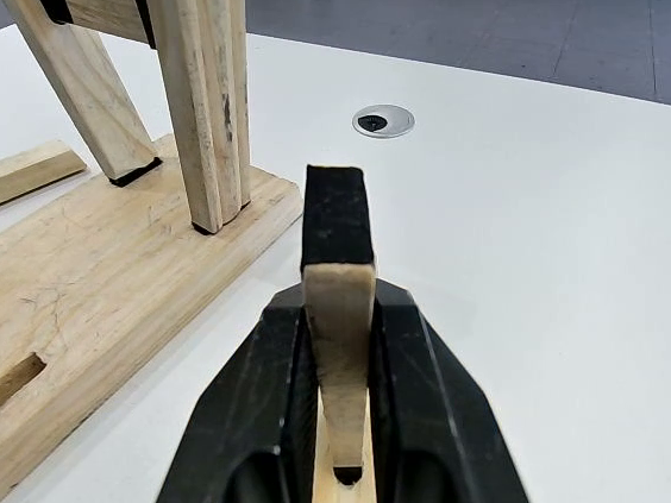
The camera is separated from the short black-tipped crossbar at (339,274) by 6.4 centimetres.
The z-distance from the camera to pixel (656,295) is 18.7 centimetres.
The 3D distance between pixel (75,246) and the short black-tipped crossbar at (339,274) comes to 20.8 centimetres.
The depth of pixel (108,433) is 16.4 centimetres.
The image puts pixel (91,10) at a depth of 17.5 centimetres.
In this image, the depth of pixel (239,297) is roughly 20.5 centimetres.
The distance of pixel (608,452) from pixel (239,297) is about 18.8 centimetres.
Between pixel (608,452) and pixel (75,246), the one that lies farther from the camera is pixel (75,246).
